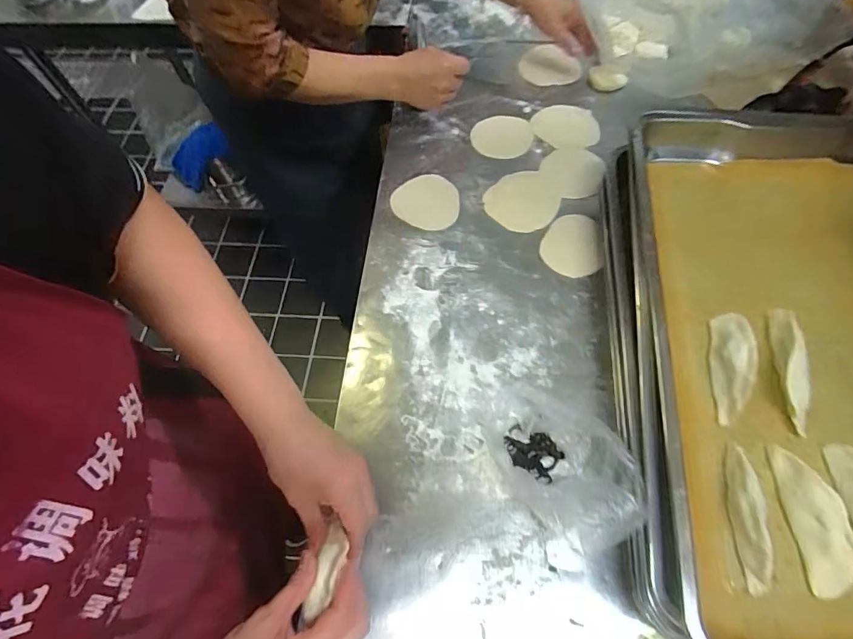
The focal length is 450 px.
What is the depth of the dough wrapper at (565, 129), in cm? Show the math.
Edges: (530, 126), (599, 126)
Actual size ≈ 11.8 cm
Size in pixels = 599 − 530 = 69 px
Distance from the camera = focal length × actual size / size in pixels = 450 × 11.8 / 69 = 77.0 cm
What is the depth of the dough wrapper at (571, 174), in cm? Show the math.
Edges: (538, 172), (604, 172)
Actual size ≈ 10.6 cm
Size in pixels = 604 − 538 = 66 px
Distance from the camera = focal length × actual size / size in pixels = 450 × 10.6 / 66 = 72.3 cm
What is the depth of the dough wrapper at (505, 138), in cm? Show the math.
Edges: (469, 138), (533, 138)
Actual size ≈ 10.9 cm
Size in pixels = 533 − 469 = 64 px
Distance from the camera = focal length × actual size / size in pixels = 450 × 10.9 / 64 = 76.6 cm
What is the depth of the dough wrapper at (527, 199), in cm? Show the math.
Edges: (482, 202), (561, 202)
Actual size ≈ 12.2 cm
Size in pixels = 561 − 482 = 79 px
Distance from the camera = focal length × actual size / size in pixels = 450 × 12.2 / 79 = 69.5 cm
